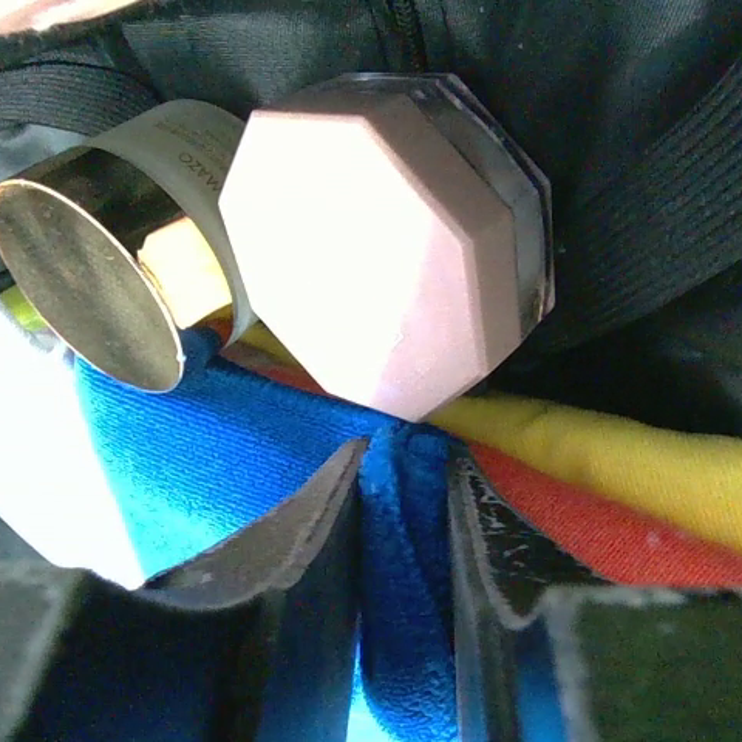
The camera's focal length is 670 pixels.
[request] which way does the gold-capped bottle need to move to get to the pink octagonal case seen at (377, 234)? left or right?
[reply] right
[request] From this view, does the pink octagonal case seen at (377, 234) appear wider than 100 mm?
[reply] no
